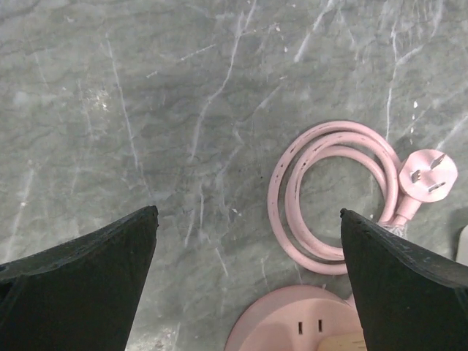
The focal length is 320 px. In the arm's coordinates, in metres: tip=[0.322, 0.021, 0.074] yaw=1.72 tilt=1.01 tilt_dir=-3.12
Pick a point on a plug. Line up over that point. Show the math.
Plug: pixel (429, 174)
Going straight down, the gripper lands at: (232, 213)
Offset right in the image ≈ 0.127 m
Offset up in the image ≈ 0.027 m
Image right, in the arm's axes = (cos(yaw), sin(yaw)) = (cos(1.72), sin(1.72)) = (-0.149, 0.989)
Image up, in the arm's axes = (-sin(yaw), cos(yaw)) = (-0.989, -0.149)
Move = offset right × image right + offset up × image up = 0.127 × (-0.149, 0.989) + 0.027 × (-0.989, -0.149) = (-0.046, 0.122) m
Goal = tip + move = (0.322, 0.021) + (-0.046, 0.122) = (0.276, 0.143) m
Length of the move = √((-0.046)² + 0.122²) = 0.130 m
Lined up before moving (within 0.02 m)? 0.130 ≥ 0.02, so no
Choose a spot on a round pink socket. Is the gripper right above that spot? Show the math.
Round pink socket: pixel (281, 325)
Going straight down, the gripper lands at: (232, 213)
Offset right in the image ≈ 0.027 m
Offset up in the image ≈ -0.065 m
Image right, in the arm's axes = (cos(yaw), sin(yaw)) = (cos(1.72), sin(1.72)) = (-0.149, 0.989)
Image up, in the arm's axes = (-sin(yaw), cos(yaw)) = (-0.989, -0.149)
Move = offset right × image right + offset up × image up = 0.027 × (-0.149, 0.989) + (-0.065) × (-0.989, -0.149) = (0.060, 0.036) m
Goal = tip + move = (0.322, 0.021) + (0.060, 0.036) = (0.382, 0.057) m
Length of the move = √(0.060² + 0.036²) = 0.070 m
Lined up (within 0.02 m)? 0.070 ≥ 0.02, so no
